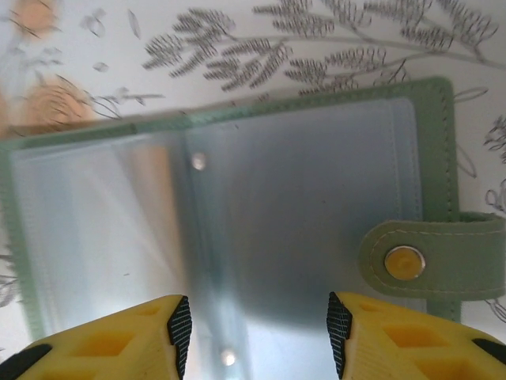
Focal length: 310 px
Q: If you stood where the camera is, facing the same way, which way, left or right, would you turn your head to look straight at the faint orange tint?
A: Left
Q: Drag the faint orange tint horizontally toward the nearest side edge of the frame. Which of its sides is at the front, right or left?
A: Left
